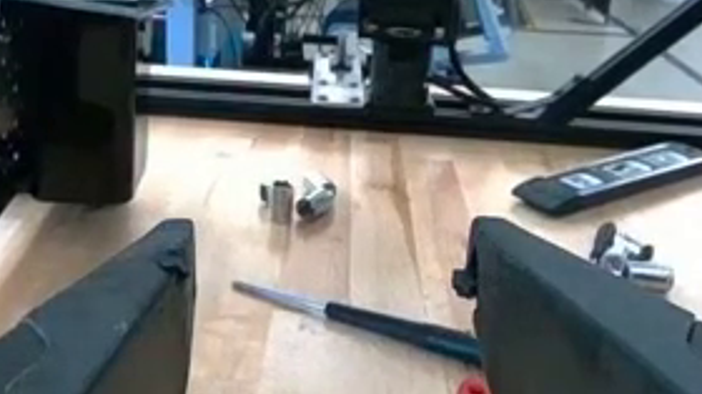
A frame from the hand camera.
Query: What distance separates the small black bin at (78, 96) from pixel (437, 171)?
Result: ~31.3 centimetres
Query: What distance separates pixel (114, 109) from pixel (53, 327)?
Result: ~43.5 centimetres
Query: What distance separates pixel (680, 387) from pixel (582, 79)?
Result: ~72.5 centimetres
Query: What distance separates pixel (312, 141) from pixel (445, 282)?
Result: ~24.8 centimetres
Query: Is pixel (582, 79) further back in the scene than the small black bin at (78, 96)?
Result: Yes.
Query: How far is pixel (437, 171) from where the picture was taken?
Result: Depth: 68.3 centimetres.
